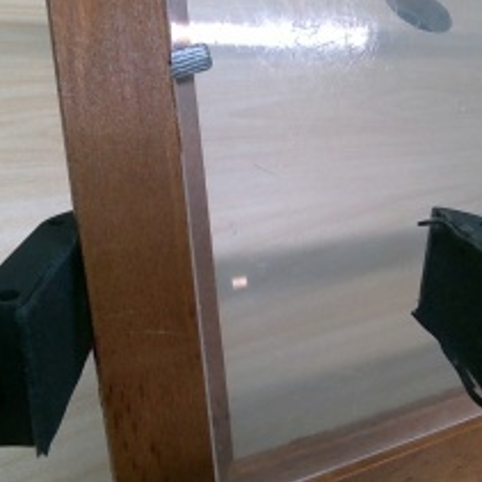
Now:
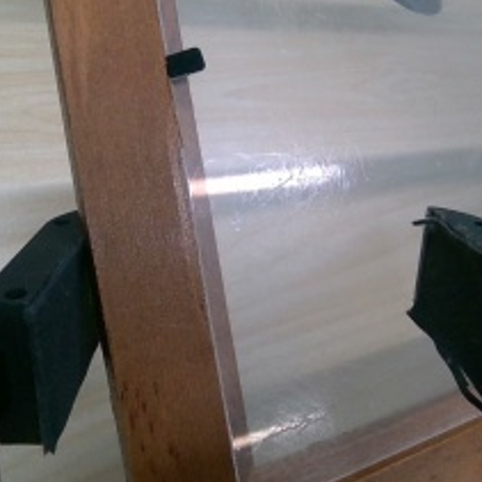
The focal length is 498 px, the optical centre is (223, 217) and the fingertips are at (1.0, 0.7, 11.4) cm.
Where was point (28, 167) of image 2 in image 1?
[43, 184]
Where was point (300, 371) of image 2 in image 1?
[291, 376]
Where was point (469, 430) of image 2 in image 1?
[453, 434]
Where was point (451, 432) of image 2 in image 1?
[434, 435]
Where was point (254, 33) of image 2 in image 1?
[261, 55]
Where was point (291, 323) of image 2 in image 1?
[286, 331]
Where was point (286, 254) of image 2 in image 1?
[287, 265]
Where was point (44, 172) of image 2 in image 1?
[57, 188]
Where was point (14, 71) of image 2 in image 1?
[34, 96]
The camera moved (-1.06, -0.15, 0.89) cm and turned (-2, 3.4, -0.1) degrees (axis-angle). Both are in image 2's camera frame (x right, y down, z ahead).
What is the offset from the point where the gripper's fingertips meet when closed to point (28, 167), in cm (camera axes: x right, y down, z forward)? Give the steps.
Match in image 1: (43, 184)
Lens distortion: small
Corrected for the turn = (43, 184) rotated by (2, -3.4, 0.1) degrees = (8, 165)
Disparity in x = 8 - 28 = -20 px
Pixels from centre = 8 - 223 = -215 px
Depth = (focal length * move right - pixels from centre * move ahead) / disparity = (498 * (-1.06) - (-215) * 0.89) / (-20) = (-527.88 - (-191.35)) / (-20) = -336.53 / (-20) = 16.8 cm
Right of the camera = (x - centre x) * depth / focal length = (28 - 223) * 16.8 / 498 = -6.6 cm
Down from the camera = (y - centre y) * depth / focal length = (167 - 217) * 16.8 / 498 = -1.7 cm
Offset = (right, down, depth) - fingertips = (-6.6, -1.7, 16.8) - (1.0, 0.7, 11.4) = (-7.6, -2.4, 5.4) cm
Between the fingers? no
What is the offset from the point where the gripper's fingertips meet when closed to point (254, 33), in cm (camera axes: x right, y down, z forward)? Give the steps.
Match in image 1: (261, 55)
Lens distortion: small
Corrected for the turn = (261, 55) rotated by (2, -3.4, 0.1) degrees = (232, 36)
Disparity in x = 232 - 254 = -22 px
Pixels from centre = 232 - 223 = 9 px
Depth = (focal length * move right - pixels from centre * move ahead) / disparity = (498 * (-1.06) - 9 * 0.89) / (-22) = (-527.88 - 8.01) / (-22) = -535.89 / (-22) = 24.4 cm
Right of the camera = (x - centre x) * depth / focal length = (254 - 223) * 24.4 / 498 = 1.5 cm
Down from the camera = (y - centre y) * depth / focal length = (33 - 217) * 24.4 / 498 = -9.0 cm
Offset = (right, down, depth) - fingertips = (1.5, -9.0, 24.4) - (1.0, 0.7, 11.4) = (0.5, -9.7, 13.0) cm
Between the fingers? no
